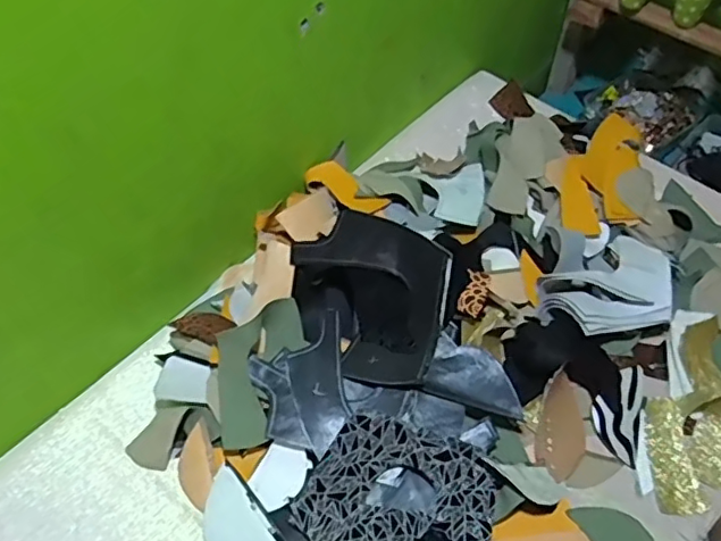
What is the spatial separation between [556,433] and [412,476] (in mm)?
166

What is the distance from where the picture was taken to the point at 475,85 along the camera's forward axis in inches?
41.00

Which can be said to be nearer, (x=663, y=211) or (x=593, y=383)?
(x=593, y=383)

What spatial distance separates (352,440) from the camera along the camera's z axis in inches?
25.51

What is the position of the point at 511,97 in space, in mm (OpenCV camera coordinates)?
(227, -259, 965)

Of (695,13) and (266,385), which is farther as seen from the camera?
(695,13)

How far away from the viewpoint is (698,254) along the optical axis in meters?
0.82

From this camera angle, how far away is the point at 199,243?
2.505 ft

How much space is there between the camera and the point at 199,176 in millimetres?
693

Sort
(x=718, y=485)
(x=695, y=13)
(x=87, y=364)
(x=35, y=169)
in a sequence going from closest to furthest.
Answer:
(x=35, y=169) → (x=718, y=485) → (x=87, y=364) → (x=695, y=13)

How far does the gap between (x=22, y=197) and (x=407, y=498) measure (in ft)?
1.45

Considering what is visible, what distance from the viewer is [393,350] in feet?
2.25

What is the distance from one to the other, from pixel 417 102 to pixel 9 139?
1.994 feet

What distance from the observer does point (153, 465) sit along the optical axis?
0.67 meters

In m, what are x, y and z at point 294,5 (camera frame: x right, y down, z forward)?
(-0.066, -0.267, 0.661)

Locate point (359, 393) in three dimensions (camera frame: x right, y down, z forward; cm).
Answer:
(-0.1, 13.4, 69.1)

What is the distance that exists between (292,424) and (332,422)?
4.1cm

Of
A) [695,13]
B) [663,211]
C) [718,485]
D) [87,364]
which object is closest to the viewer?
[718,485]

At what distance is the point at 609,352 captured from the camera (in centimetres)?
74.2

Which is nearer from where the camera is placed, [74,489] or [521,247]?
[74,489]

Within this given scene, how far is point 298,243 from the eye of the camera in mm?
716

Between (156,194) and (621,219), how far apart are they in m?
0.56

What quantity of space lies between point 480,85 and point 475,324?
0.48 metres
